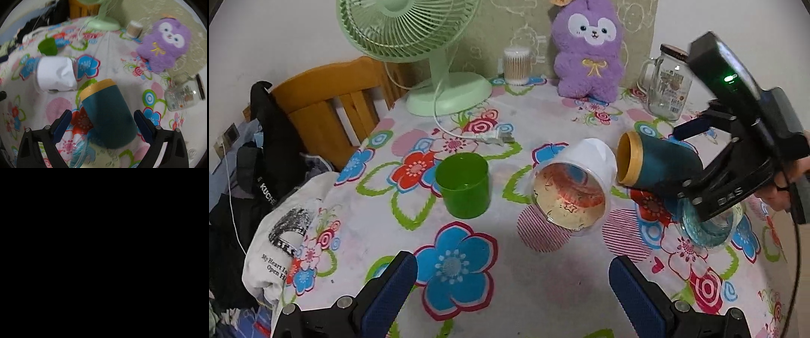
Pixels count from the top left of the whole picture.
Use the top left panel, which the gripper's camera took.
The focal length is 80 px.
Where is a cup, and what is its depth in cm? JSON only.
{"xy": [108, 114], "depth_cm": 10.4}
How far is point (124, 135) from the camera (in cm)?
9.8
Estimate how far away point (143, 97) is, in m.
0.183
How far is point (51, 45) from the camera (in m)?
0.146
